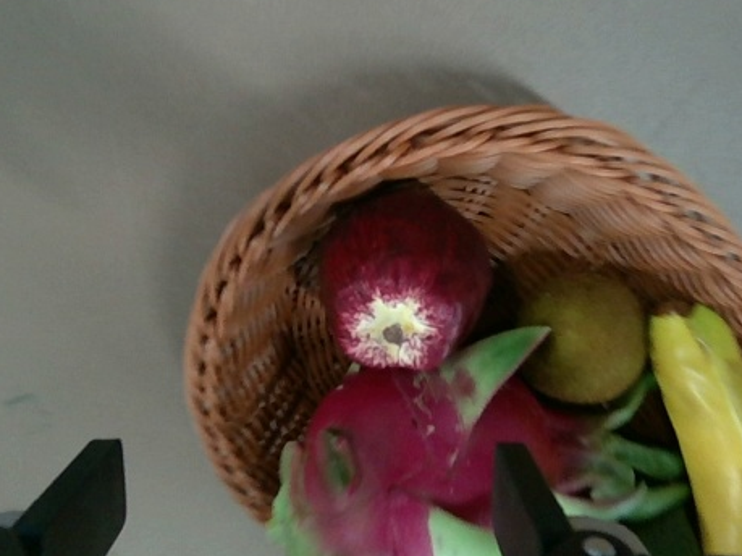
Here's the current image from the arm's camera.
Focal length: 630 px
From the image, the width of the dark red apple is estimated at 6.7 cm.
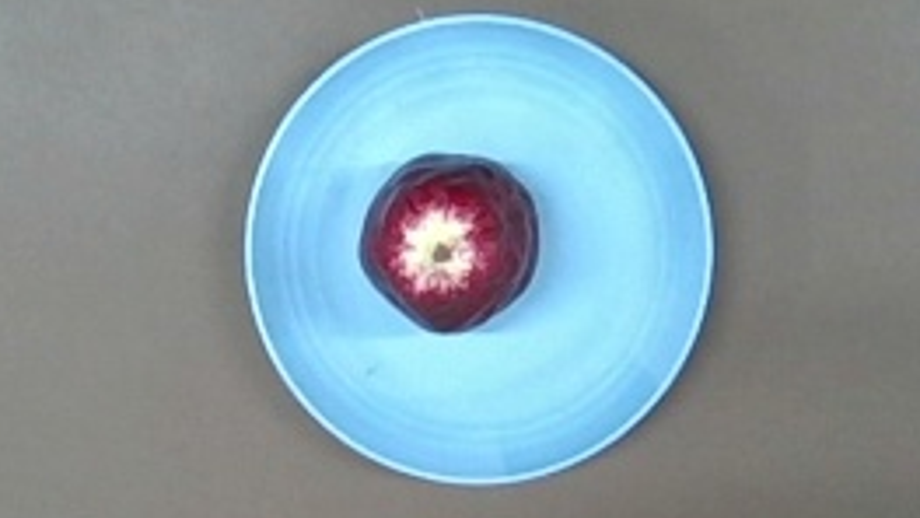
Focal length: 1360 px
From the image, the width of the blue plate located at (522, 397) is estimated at 19.9 cm.
